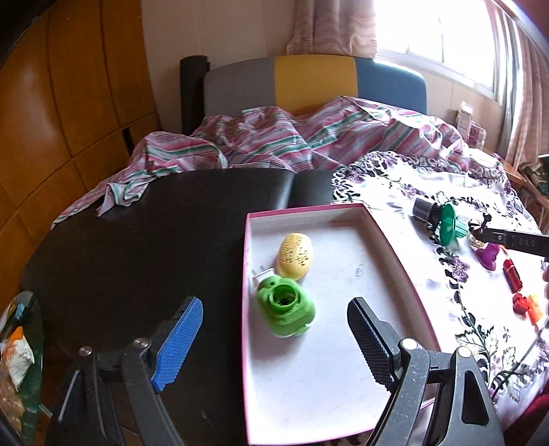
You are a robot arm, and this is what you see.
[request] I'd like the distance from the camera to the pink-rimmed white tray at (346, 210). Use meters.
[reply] 0.328
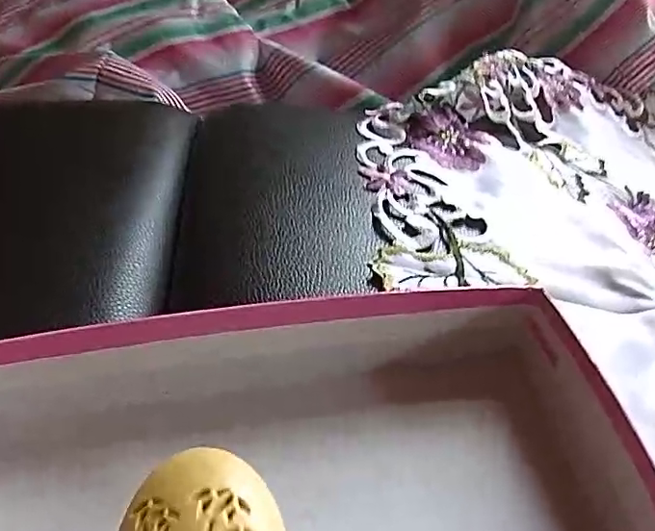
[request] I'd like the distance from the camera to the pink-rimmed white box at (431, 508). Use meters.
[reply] 0.154
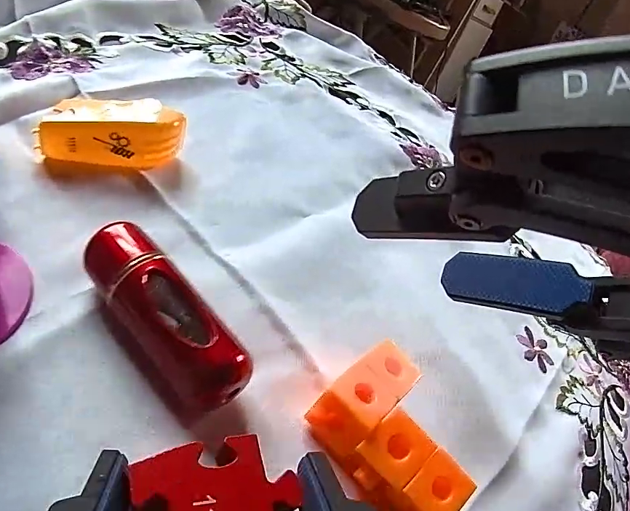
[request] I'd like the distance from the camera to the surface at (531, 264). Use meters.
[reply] 0.144
